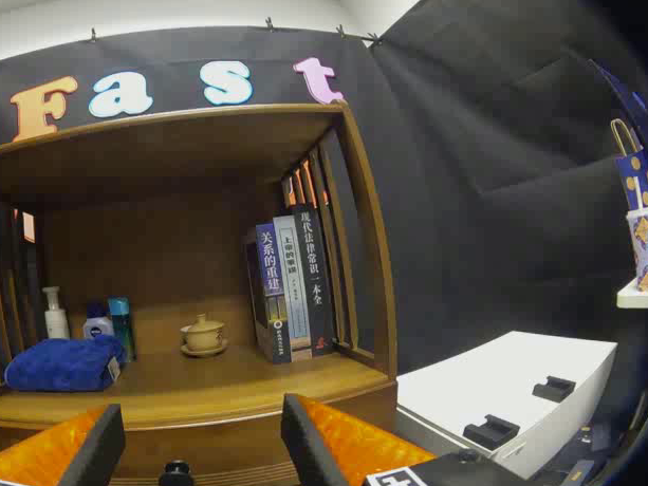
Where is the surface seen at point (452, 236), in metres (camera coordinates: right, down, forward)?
(0.531, -0.039, 1.333)

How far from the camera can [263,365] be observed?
0.522 metres

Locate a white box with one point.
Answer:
[505, 395]

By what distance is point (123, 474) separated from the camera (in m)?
0.269

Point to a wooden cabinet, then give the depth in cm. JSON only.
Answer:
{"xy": [158, 296], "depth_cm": 65.1}

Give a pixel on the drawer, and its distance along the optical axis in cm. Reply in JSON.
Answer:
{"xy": [188, 469], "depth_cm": 28.7}

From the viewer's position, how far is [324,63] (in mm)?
1318

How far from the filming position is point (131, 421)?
296mm

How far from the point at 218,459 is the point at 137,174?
51.7cm

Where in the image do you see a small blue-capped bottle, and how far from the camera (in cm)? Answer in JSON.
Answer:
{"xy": [96, 322], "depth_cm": 54.6}

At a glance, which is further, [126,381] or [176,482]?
[126,381]

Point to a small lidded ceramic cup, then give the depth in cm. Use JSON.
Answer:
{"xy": [204, 335], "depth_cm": 59.0}

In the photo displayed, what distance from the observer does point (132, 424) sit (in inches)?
11.49

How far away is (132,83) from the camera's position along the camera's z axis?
3.158ft

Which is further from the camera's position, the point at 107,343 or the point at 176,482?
the point at 107,343

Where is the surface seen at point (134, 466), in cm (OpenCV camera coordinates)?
(-19.1, 30.2, 27.6)

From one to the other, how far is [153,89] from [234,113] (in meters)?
0.862

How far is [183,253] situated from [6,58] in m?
1.321

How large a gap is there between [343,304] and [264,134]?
1.056 ft

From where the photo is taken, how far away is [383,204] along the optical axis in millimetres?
1263

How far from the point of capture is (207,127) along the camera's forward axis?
42.1cm

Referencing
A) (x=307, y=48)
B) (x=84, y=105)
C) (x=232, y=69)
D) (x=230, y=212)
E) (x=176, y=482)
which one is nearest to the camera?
(x=176, y=482)

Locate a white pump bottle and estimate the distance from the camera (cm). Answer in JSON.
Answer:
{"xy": [55, 315], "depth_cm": 51.8}
